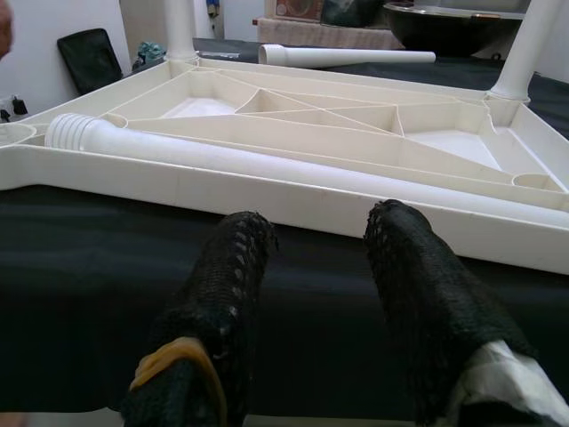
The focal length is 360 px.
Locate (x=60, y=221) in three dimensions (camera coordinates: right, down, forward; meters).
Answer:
(-0.160, 0.008, 0.256)

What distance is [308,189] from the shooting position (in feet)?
0.791

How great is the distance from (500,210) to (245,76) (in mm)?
370

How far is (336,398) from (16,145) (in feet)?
0.960

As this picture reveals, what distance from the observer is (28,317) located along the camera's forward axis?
8.65 inches

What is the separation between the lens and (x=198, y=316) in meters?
0.059

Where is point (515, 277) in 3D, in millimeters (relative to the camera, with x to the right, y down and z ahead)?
(146, 43, 232)

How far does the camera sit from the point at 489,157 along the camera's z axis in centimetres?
38.2

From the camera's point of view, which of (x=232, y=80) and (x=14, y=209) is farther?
(x=232, y=80)

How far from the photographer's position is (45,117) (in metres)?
0.317

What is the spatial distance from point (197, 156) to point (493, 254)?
21.2 cm

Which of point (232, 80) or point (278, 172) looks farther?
point (232, 80)

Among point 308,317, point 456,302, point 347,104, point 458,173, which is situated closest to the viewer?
point 456,302

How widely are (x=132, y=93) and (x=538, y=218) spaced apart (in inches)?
16.28

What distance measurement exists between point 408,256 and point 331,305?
0.491 ft

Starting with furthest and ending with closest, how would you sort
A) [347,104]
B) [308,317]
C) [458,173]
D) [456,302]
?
[347,104]
[458,173]
[308,317]
[456,302]

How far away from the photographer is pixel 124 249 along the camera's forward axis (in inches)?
9.26

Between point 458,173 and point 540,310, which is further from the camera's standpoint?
point 458,173

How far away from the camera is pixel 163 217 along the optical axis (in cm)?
26.5

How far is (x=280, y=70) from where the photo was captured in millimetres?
519

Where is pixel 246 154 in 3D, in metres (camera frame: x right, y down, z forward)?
(-0.029, -0.041, 0.269)

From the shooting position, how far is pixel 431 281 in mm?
64

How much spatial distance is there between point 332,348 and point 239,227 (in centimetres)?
16.1
